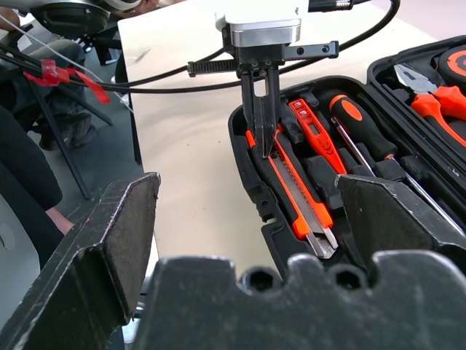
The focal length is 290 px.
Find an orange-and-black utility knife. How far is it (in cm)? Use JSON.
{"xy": [308, 214], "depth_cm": 21.2}
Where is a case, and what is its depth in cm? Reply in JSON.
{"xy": [435, 165], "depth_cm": 21.1}
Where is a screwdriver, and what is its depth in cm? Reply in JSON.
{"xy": [345, 109], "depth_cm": 26.4}
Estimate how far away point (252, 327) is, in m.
0.040
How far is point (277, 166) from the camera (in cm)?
24.5
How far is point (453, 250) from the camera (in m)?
0.058
